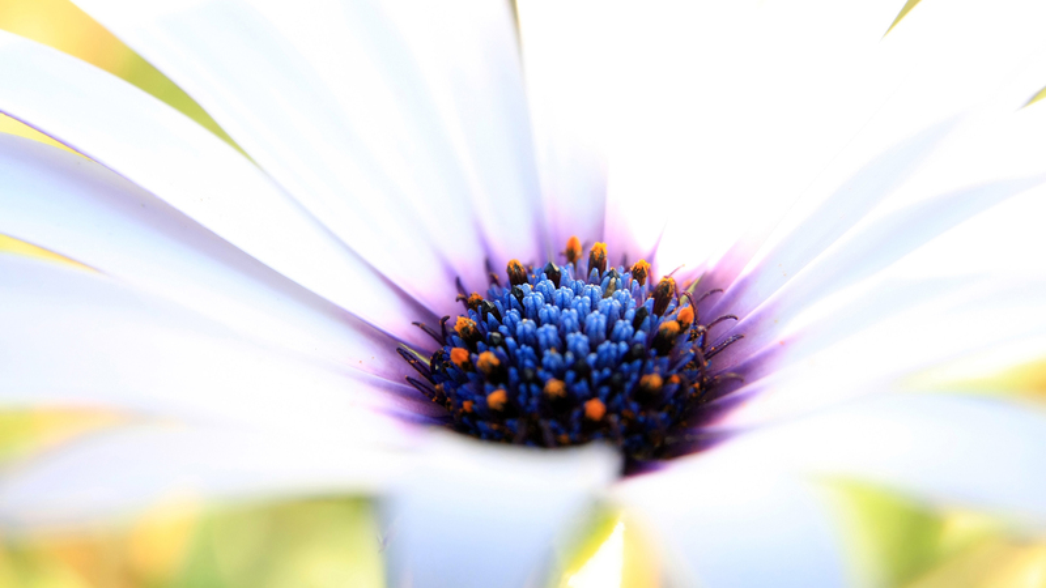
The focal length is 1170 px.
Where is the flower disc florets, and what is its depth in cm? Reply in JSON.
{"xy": [574, 358], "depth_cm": 4.6}
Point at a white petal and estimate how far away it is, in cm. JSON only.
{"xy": [832, 220], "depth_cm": 4.6}
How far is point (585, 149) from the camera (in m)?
0.053
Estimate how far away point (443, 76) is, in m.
0.051
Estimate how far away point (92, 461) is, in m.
0.031
